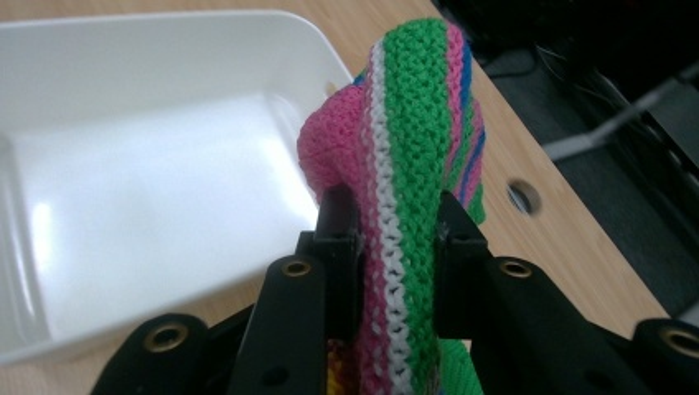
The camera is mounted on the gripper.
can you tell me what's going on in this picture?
a black gripper is holding a colourful striped knitted cloth over a wooden table, beside an empty white tray.

How far does the camera sit from the bin at [58, 50]?
Approx. 25.3 cm

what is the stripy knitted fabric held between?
the black gripper fingers

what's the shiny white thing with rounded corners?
an empty plastic tray

